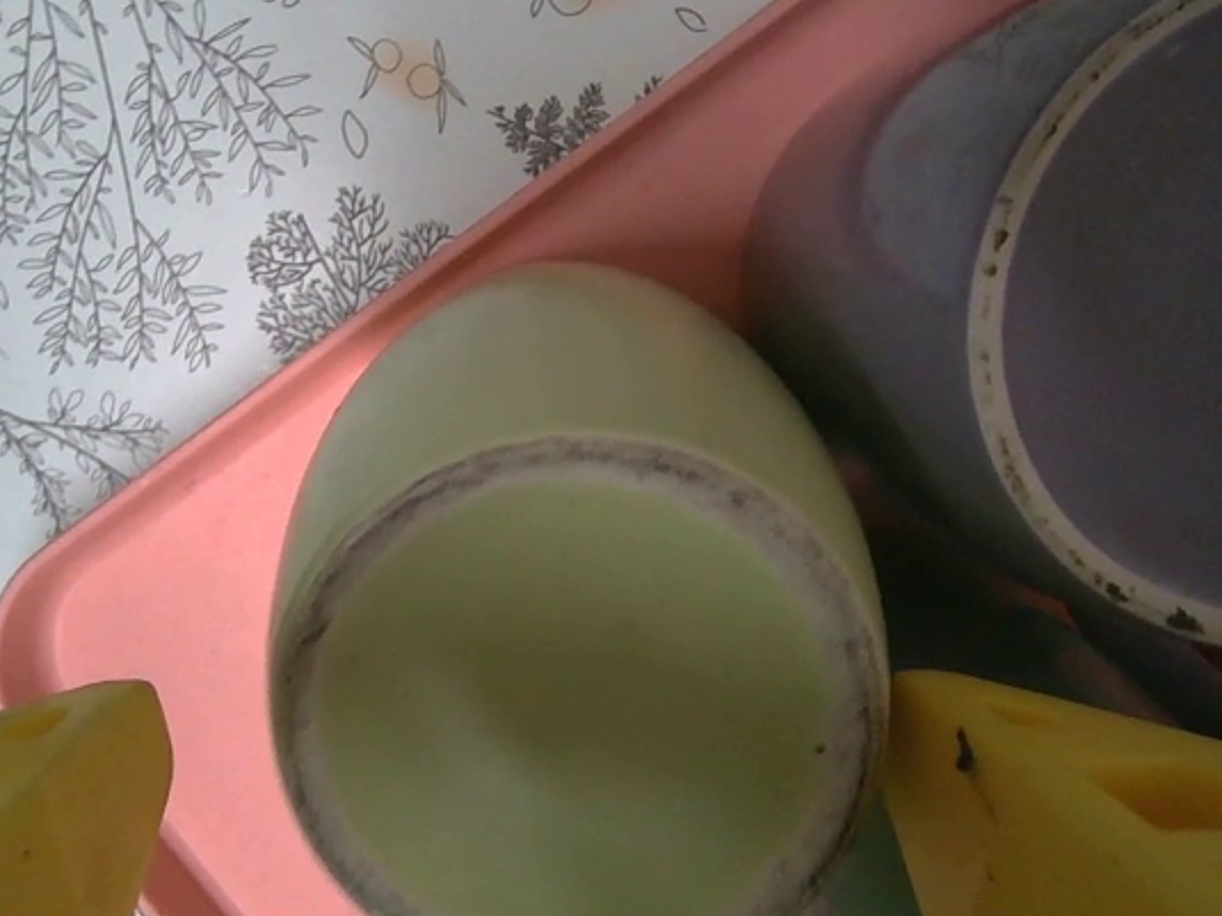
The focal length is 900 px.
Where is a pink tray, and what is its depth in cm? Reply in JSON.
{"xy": [156, 590], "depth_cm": 19.3}
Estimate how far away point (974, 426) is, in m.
0.094
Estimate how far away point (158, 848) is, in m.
0.200
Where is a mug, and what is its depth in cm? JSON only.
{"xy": [579, 640], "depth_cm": 8.2}
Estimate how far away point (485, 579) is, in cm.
8.2
